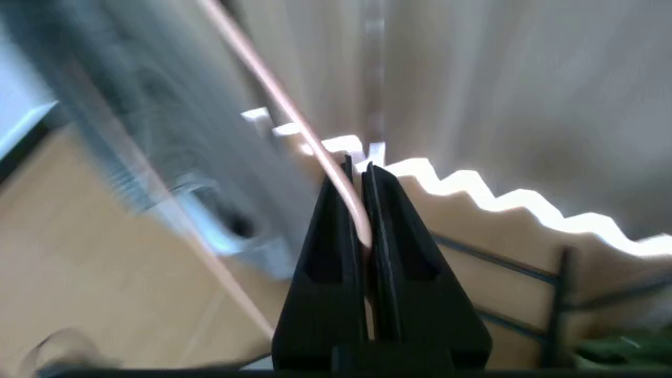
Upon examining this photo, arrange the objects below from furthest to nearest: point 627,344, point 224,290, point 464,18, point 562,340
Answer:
point 224,290 → point 562,340 → point 464,18 → point 627,344

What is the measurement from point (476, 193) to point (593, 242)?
33.2cm

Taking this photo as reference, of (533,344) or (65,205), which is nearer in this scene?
(533,344)

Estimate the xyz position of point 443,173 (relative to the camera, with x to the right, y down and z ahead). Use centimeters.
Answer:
(35.1, -5.5, 107.1)

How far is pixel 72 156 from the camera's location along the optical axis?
1320mm

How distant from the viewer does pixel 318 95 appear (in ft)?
3.128

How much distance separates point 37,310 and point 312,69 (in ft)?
3.861

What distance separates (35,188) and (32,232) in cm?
18.2

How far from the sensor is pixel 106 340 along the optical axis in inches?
40.84

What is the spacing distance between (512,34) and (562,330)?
0.709m

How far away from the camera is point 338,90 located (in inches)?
35.89

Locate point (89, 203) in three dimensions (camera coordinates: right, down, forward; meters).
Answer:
(-0.886, 0.043, 1.233)

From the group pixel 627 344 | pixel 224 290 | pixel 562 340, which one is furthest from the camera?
pixel 224 290

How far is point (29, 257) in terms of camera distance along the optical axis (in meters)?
1.185

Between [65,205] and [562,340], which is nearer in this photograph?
[562,340]

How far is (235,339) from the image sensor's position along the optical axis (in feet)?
3.244

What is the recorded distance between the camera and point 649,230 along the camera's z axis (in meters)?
0.890

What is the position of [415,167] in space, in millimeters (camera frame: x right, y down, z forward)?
(269, -77, 1100)

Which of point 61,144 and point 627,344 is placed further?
point 61,144

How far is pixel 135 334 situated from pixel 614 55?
136.5 cm

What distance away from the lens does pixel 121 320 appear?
1058mm

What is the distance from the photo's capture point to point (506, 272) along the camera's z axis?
0.937 m

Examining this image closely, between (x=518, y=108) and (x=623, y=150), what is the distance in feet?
0.898
